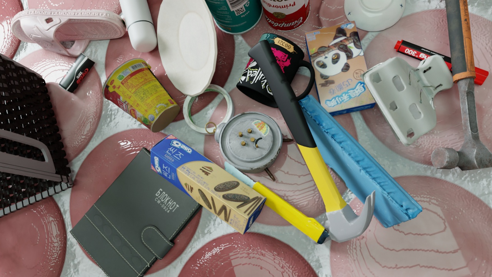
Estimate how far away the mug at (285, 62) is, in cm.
59.7
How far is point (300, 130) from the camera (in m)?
0.51
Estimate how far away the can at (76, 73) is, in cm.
71.7
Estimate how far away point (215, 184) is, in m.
0.57
